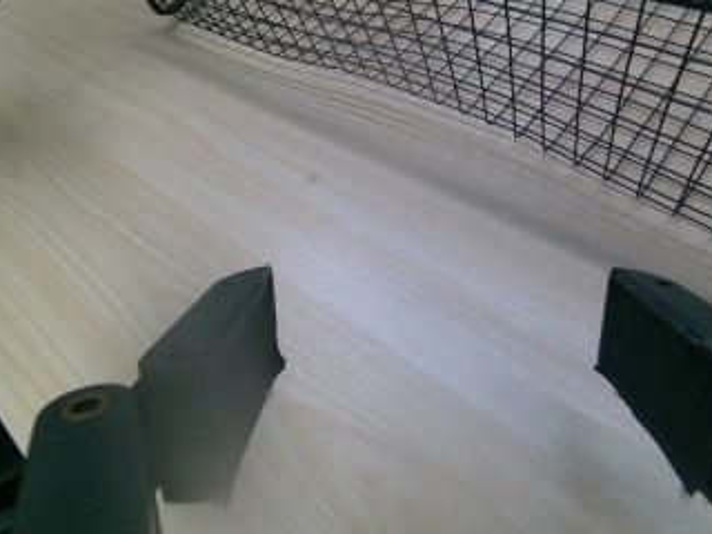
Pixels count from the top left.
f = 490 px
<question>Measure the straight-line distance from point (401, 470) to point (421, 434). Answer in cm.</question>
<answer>1.2</answer>
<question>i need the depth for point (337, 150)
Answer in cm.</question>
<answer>21.8</answer>
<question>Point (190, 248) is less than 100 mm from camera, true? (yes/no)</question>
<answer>no</answer>
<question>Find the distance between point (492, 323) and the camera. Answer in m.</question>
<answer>0.157</answer>
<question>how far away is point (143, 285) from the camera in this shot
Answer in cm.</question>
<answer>21.3</answer>
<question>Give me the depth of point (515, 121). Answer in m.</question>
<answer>0.192</answer>
